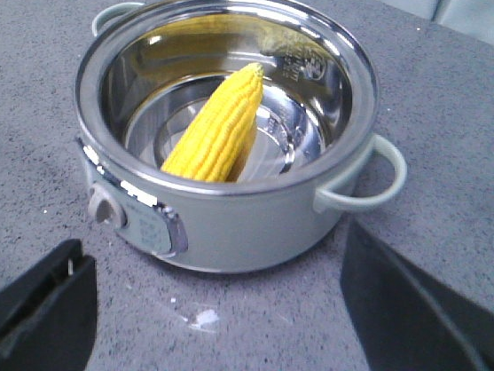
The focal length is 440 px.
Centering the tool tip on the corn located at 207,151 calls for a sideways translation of 0.5cm to the left.
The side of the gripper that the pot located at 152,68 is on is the left.
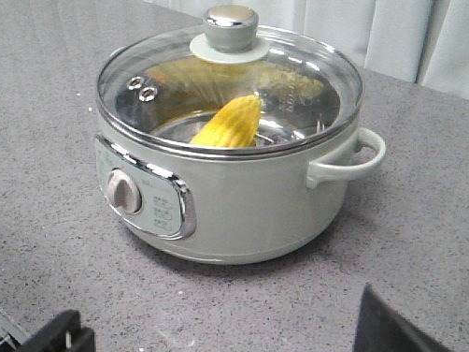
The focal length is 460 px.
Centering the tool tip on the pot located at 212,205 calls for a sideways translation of 0.5cm to the left.
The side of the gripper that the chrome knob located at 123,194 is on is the left.
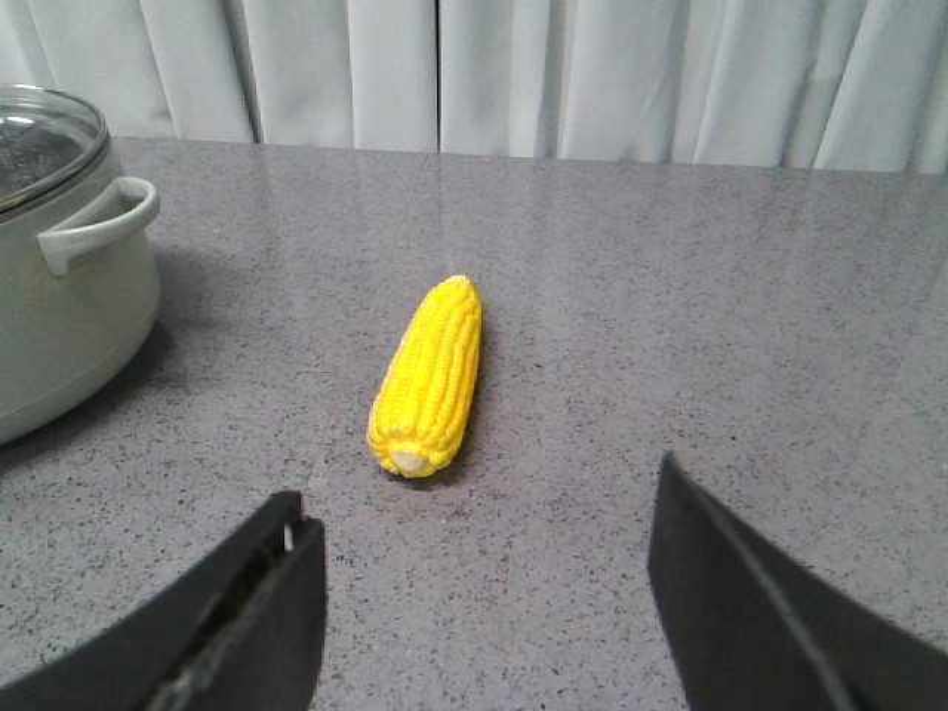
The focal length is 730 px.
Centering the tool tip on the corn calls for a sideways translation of 2.9cm to the left.
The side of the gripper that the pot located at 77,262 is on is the left.
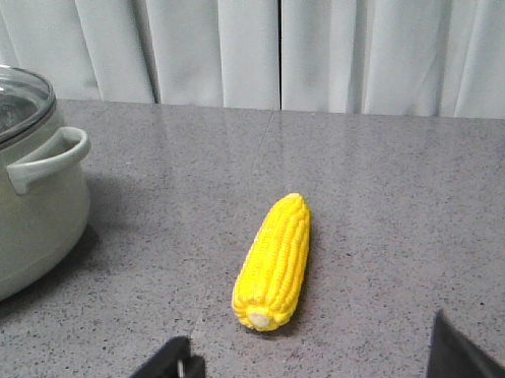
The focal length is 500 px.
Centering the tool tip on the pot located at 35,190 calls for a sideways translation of 21.2cm to the left.
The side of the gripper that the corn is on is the left.
